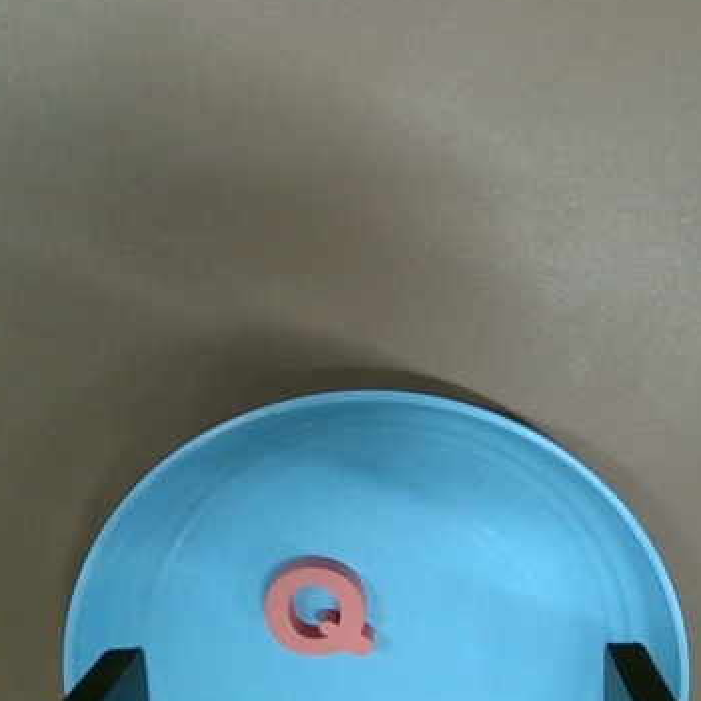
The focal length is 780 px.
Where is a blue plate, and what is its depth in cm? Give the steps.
Position in the image: (501, 565)
Edges: (69, 620), (681, 620)
Span in the image = 681 - 69 = 612 px
Actual span ≈ 18.8 cm
Depth = focal length * actual span / span in the image = 780 * 18.8 / 612 = 24.0 cm
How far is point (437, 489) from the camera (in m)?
0.249
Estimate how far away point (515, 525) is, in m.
0.251
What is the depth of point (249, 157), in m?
0.235
